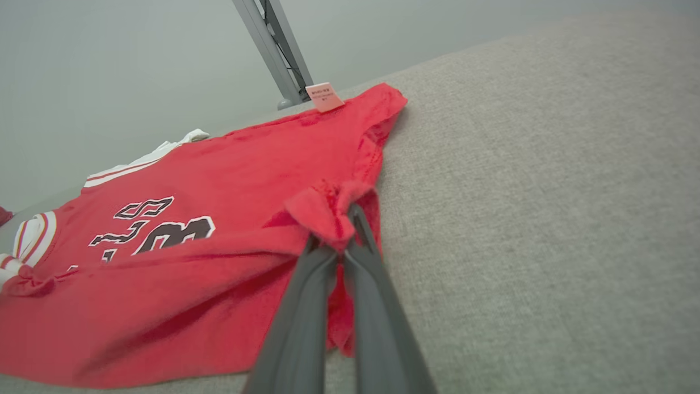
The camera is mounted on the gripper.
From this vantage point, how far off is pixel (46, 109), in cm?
Looks like 61.3 centimetres.

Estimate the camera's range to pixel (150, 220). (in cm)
Estimated at 23.2 centimetres.

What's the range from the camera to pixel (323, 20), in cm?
54.9 centimetres.

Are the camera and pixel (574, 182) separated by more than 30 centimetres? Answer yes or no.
No

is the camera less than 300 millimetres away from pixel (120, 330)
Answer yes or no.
Yes

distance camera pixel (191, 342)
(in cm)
About 14.0 centimetres.

